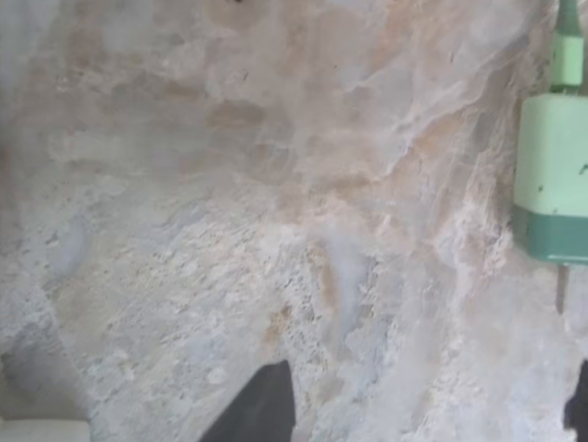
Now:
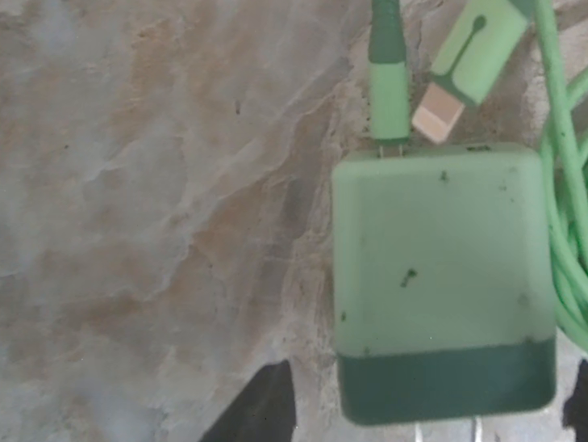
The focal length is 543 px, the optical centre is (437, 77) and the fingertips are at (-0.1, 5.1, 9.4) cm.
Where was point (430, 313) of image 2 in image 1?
out of view
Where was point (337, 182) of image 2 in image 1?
[534, 107]
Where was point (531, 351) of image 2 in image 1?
out of view
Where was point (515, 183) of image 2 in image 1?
out of view
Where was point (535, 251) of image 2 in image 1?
out of view
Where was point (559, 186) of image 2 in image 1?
out of view
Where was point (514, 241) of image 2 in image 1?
out of view
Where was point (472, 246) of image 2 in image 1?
out of view
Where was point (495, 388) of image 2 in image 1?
out of view
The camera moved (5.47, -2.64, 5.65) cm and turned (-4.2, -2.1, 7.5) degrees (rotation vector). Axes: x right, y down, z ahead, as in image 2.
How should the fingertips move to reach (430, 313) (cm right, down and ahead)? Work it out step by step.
In image 1: out of view, so can't triangulate
Depth by eye ≈ 10.1 cm
Right of the camera ≈ -0.1 cm
Down from the camera ≈ 4.1 cm
Offset = (right, down, depth) − fingertips = (-0.1, 4.1, 10.1) − (-0.1, 5.1, 9.4) = (0.0, -1.0, 0.7) cm
Between the fingers? maybe
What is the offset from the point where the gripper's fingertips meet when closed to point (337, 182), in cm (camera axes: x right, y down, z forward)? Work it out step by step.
In image 1: (534, 107)
Lens distortion: small
Without the rotation = (534, 107) rotated by (4.2, 2.1, -7.5) degrees = (555, 53)
Disparity in x = 555 − 337 = 218 px
Pixels from centre = 555 − 437 = 118 px
Depth = (focal length × move right − pixels from centre × move ahead) / disparity = (543 × 5.47 − 118 × 5.65) / 218 = (2970.21 − 666.7) / 218 = 2303.51 / 218 = 10.6 cm
Right of the camera ≈ -1.9 cm
Down from the camera ≈ 1.9 cm
Offset = (right, down, depth) − fingertips = (-1.9, 1.9, 10.6) − (-0.1, 5.1, 9.4) = (-1.8, -3.2, 1.2) cm
Between the fingers? no
